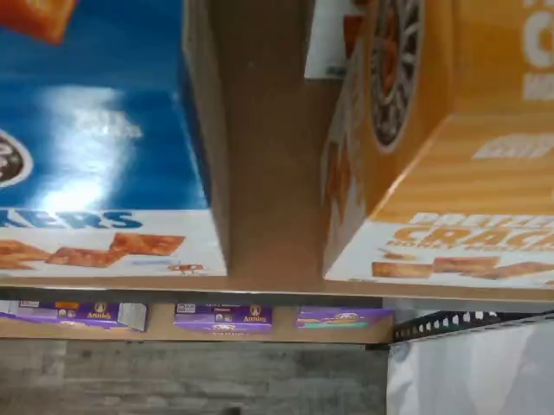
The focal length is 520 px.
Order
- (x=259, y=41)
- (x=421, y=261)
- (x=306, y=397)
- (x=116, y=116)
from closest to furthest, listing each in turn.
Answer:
(x=116, y=116)
(x=421, y=261)
(x=259, y=41)
(x=306, y=397)

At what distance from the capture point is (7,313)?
0.79m

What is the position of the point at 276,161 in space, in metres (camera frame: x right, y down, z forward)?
(-0.005, -0.034, 0.319)

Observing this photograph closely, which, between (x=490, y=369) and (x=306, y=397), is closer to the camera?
(x=490, y=369)

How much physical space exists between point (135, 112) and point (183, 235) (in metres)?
0.10

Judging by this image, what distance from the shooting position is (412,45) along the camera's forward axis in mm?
124

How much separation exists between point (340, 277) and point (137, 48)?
0.21 metres

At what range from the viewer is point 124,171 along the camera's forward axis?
0.14m

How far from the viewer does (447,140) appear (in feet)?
0.36

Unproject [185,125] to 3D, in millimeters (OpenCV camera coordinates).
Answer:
(-21, -20, 113)

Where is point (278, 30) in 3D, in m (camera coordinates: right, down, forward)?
(-0.004, -0.122, 0.344)

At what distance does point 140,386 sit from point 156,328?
0.422ft

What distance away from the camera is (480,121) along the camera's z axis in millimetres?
101

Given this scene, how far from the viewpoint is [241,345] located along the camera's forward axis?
3.249 ft

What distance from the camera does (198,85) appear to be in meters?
0.13

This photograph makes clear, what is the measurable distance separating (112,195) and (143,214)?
0.02 meters

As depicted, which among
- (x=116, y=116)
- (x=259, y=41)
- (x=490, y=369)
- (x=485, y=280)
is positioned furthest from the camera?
(x=490, y=369)

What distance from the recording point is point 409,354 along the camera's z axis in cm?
91.6

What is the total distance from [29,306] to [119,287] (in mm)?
509

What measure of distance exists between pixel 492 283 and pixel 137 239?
191 mm

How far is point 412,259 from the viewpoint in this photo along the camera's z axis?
0.23m

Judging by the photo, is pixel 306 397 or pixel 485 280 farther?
pixel 306 397

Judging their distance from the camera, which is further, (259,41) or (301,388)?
(301,388)
